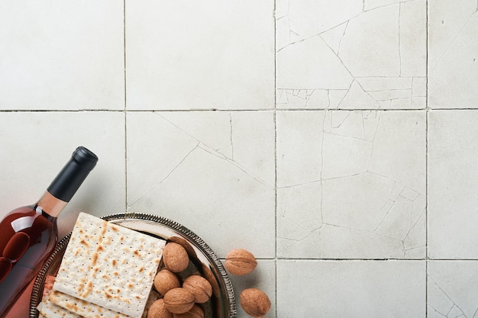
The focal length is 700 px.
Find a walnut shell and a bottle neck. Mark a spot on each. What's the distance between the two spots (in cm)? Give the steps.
Walnut shell: pixel (240, 262), depth ≈ 87.7 cm
Bottle neck: pixel (51, 204), depth ≈ 85.0 cm
Gap across the image ≈ 24.1 cm
Depth gap = 87.7 - 85.0 = 2.7 cm
Distance = √(gap across the image² + depth gap²) = √(24.1² + 2.7²) = 24.3 cm
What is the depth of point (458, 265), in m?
0.913
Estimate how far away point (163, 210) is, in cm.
91.0
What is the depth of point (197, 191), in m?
0.910
